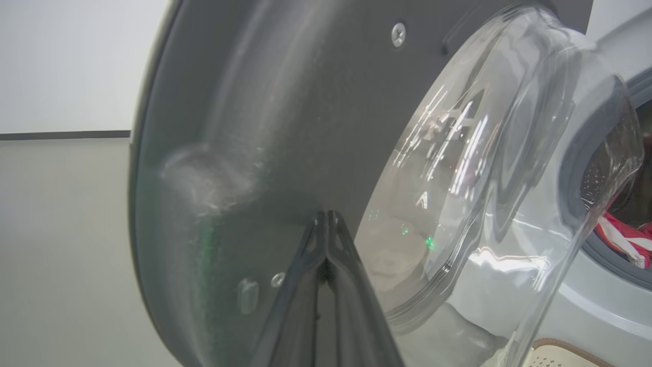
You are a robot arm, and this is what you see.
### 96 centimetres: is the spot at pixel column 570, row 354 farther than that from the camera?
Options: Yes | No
No

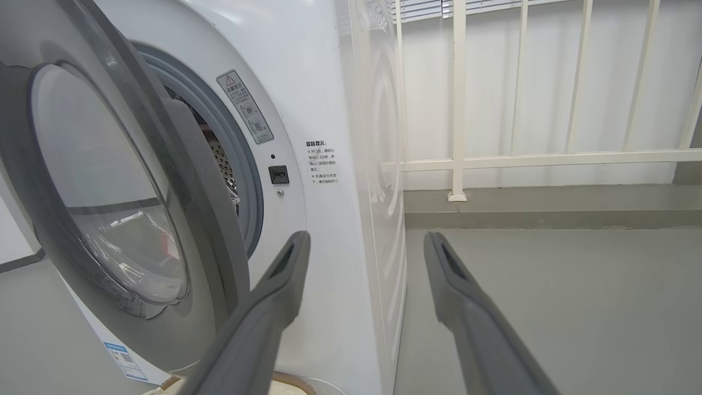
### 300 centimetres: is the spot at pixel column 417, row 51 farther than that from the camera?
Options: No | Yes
No

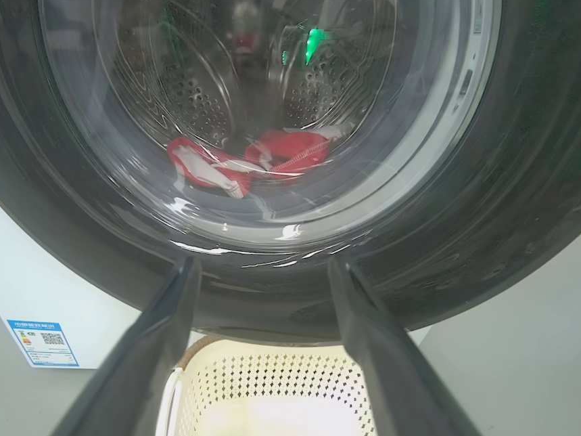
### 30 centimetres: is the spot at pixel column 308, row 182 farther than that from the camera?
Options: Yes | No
Yes

